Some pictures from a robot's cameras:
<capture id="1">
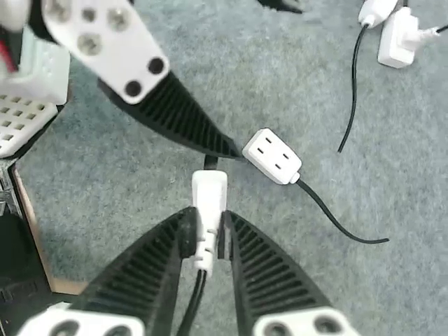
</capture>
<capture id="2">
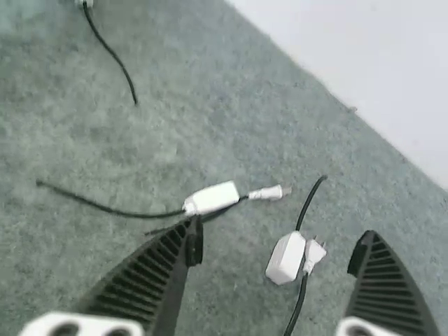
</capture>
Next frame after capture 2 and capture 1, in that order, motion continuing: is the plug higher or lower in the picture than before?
higher

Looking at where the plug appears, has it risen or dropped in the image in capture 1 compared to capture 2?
risen

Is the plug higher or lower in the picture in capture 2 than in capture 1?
lower

